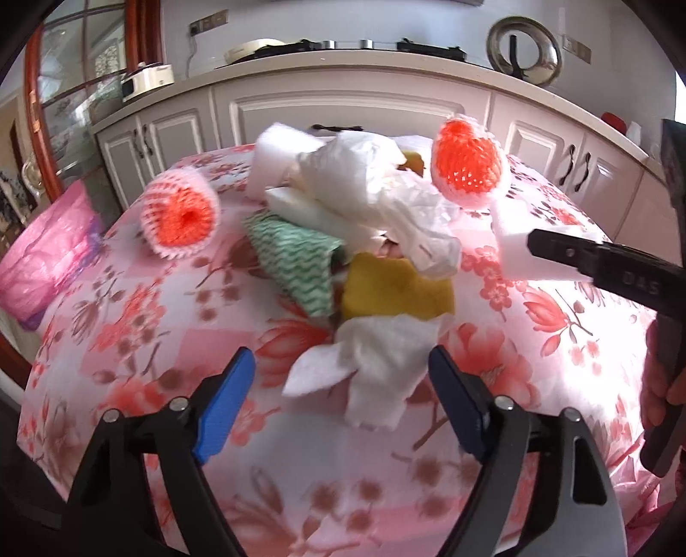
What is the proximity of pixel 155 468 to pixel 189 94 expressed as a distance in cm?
88.3

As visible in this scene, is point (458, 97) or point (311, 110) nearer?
point (458, 97)

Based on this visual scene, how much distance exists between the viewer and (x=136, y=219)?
0.947 feet

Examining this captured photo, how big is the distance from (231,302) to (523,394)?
215mm

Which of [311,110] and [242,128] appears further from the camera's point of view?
[242,128]

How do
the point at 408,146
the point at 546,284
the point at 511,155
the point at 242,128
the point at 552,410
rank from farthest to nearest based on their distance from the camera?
the point at 242,128, the point at 511,155, the point at 408,146, the point at 546,284, the point at 552,410

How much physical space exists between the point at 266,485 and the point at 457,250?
0.162m

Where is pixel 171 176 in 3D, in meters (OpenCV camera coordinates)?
(-0.154, -0.096, 0.189)

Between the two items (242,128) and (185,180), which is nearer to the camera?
(185,180)

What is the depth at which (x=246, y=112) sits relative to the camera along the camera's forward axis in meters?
0.585

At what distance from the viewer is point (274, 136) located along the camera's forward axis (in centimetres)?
22.8

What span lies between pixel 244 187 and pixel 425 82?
474 millimetres

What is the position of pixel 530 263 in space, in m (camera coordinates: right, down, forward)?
(0.130, -0.013, 0.150)

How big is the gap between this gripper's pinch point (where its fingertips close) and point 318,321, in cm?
4.7

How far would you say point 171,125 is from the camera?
0.629m

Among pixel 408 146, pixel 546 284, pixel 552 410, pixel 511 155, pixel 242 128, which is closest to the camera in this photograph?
pixel 552 410

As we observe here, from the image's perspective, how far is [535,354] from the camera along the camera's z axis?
0.149 meters

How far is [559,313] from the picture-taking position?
0.172 m

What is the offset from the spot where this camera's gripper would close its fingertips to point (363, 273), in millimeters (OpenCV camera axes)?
(13, -40, 29)

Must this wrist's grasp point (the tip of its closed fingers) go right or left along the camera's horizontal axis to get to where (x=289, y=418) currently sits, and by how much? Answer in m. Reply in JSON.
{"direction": "left", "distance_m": 0.028}

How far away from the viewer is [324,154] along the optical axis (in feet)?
0.555

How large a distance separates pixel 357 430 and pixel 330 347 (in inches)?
1.94

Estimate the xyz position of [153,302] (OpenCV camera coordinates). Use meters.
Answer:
(-0.161, 0.017, 0.184)

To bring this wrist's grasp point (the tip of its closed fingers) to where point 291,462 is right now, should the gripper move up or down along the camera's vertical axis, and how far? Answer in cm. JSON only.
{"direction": "down", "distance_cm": 5.9}

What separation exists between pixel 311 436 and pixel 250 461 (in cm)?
3.7

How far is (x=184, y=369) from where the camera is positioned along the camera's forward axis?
0.146m

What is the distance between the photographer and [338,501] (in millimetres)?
97
